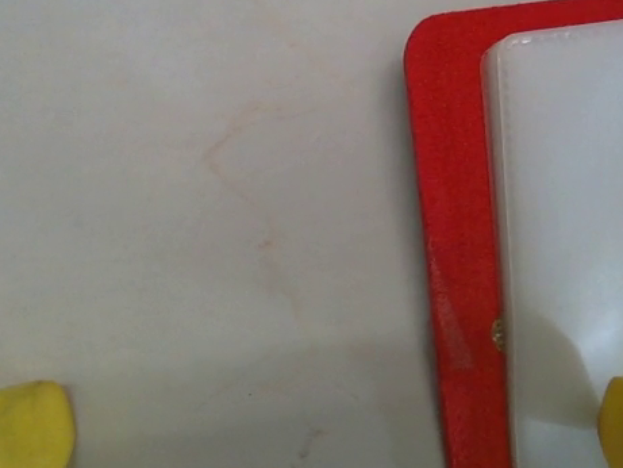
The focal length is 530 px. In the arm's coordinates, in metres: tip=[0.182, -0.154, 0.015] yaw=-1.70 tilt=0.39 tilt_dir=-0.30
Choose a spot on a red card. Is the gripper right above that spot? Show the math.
Red card: at (449, 43)
Where the gripper would land: (330, 402)
Error right in the image ~ 0.021 m
Error up in the image ~ 0.062 m
Image right, in the arm's axes = (cos(yaw), sin(yaw)) = (cos(-1.70), sin(-1.70)) = (-0.129, -0.992)
Image up, in the arm's axes = (-sin(yaw), cos(yaw)) = (0.992, -0.129)
Move = error right * image right + error up * image up = 0.021 * (-0.129, -0.992) + 0.062 * (0.992, -0.129) = (0.059, -0.029) m
Goal = tip + move = (0.182, -0.154) + (0.059, -0.029) = (0.241, -0.183) m
Distance to move = sqrt(0.059**2 + (-0.029)**2) = 0.066 m
Lined up (within 0.02 m)? 0.066 >= 0.02, so no
